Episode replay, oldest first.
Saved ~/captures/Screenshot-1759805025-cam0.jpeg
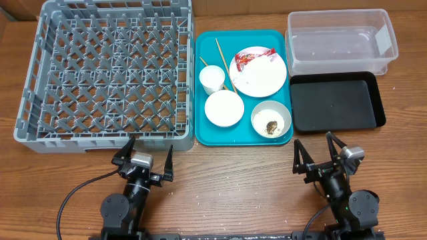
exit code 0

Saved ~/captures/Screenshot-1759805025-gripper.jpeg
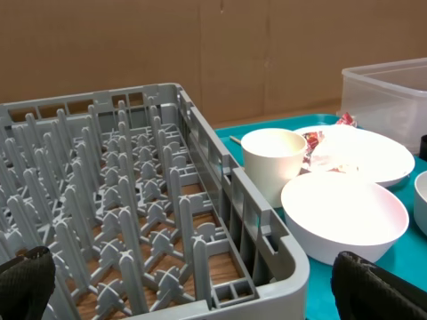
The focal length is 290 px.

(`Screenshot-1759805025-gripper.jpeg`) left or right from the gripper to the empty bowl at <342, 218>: right
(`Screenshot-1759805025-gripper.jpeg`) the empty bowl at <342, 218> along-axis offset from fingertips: 20 centimetres
